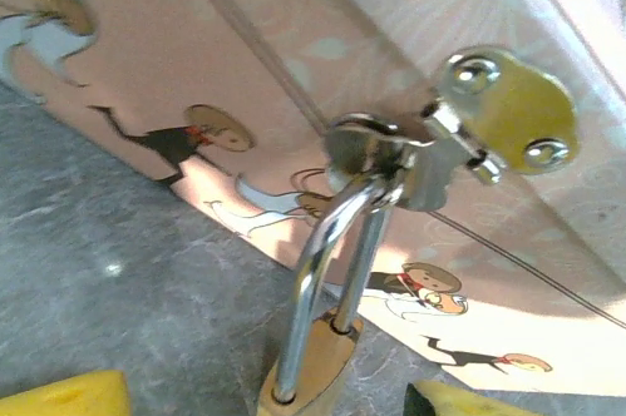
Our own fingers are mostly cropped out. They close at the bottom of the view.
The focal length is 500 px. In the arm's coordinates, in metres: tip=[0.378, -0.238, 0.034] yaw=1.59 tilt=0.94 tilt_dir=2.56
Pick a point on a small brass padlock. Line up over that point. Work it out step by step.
Small brass padlock: at (310, 385)
Going straight down, the gripper lands at: (203, 404)
Offset right in the image ≈ 0.013 m
Offset up in the image ≈ 0.005 m
Image right, in the arm's axes = (cos(yaw), sin(yaw)) = (cos(1.59), sin(1.59)) = (-0.019, 1.000)
Image up, in the arm's axes = (-sin(yaw), cos(yaw)) = (-1.000, -0.019)
Move = offset right · image right + offset up · image up = 0.013 · (-0.019, 1.000) + 0.005 · (-1.000, -0.019) = (-0.005, 0.013) m
Target = tip + move = (0.378, -0.238) + (-0.005, 0.013) = (0.373, -0.225) m
Length of the move = √((-0.005)² + 0.013²) = 0.014 m
Lined up before moving (within 0.02 m)? 0.014 < 0.02, so yes
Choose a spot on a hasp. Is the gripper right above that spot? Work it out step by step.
Hasp: at (389, 145)
Going straight down, the gripper lands at: (203, 404)
Offset right in the image ≈ -0.002 m
Offset up in the image ≈ 0.041 m
Image right, in the arm's axes = (cos(yaw), sin(yaw)) = (cos(1.59), sin(1.59)) = (-0.019, 1.000)
Image up, in the arm's axes = (-sin(yaw), cos(yaw)) = (-1.000, -0.019)
Move = offset right · image right + offset up · image up = -0.002 · (-0.019, 1.000) + 0.041 · (-1.000, -0.019) = (-0.041, -0.003) m
Target = tip + move = (0.378, -0.238) + (-0.041, -0.003) = (0.337, -0.241) m
Length of the move = √((-0.041)² + (-0.003)²) = 0.041 m
Lined up (within 0.02 m)? 0.041 ≥ 0.02, so no
